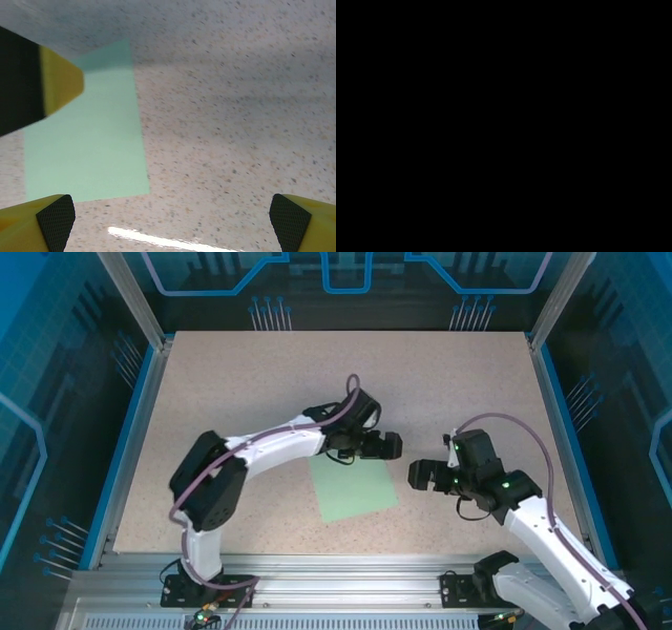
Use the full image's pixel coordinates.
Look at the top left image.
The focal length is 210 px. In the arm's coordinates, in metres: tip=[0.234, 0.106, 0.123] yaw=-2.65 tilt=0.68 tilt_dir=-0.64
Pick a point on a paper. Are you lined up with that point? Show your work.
Paper: at (90, 142)
Going straight down, the gripper lands at: (210, 178)
Error right in the picture: about -0.147 m
Error up in the picture: about 0.041 m
Picture right, in the arm's axes = (cos(yaw), sin(yaw)) = (cos(-2.65), sin(-2.65)) = (-0.882, -0.472)
Picture up, in the arm's axes = (-sin(yaw), cos(yaw)) = (0.472, -0.882)
Move = error right * picture right + error up * picture up = -0.147 * (-0.882, -0.472) + 0.041 * (0.472, -0.882) = (0.149, 0.033) m
Goal = tip + move = (0.234, 0.106) + (0.149, 0.033) = (0.383, 0.139) m
Distance to move = sqrt(0.149^2 + 0.033^2) = 0.153 m
Lined up (within 0.02 m)? 0.153 >= 0.02, so no
